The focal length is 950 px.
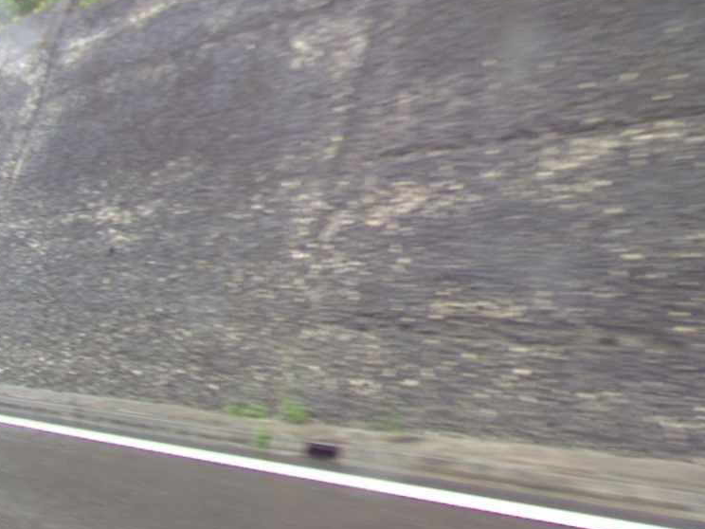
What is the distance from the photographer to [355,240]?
1048 centimetres

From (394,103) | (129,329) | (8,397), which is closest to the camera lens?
(394,103)

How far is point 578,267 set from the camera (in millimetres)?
8179

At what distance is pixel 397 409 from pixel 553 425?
1876 mm

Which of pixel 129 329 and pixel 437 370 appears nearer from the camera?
pixel 437 370

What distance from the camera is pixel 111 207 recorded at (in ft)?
50.1

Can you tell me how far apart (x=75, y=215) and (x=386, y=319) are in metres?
8.20

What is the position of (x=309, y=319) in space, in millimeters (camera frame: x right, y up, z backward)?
(-454, -592, -10633)

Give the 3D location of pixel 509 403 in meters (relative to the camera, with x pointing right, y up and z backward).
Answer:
(1.41, -1.21, -8.32)

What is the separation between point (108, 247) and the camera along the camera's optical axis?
14804mm

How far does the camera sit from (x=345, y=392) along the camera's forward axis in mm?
9868

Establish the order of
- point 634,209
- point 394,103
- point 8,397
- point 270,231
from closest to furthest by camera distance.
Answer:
point 634,209
point 394,103
point 270,231
point 8,397

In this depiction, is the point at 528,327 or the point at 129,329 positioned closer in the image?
the point at 528,327

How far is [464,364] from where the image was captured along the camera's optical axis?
8.85m

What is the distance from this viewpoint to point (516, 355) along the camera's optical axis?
27.7ft

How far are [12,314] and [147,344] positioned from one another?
471cm

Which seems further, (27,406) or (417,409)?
(27,406)

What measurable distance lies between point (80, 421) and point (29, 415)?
4.35ft

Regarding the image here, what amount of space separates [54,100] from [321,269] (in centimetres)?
974

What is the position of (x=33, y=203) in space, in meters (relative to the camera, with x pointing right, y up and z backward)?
(-5.61, 1.05, -17.61)

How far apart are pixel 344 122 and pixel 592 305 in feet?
14.4

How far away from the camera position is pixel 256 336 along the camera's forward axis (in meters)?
11.3

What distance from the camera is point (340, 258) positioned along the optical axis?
34.7ft
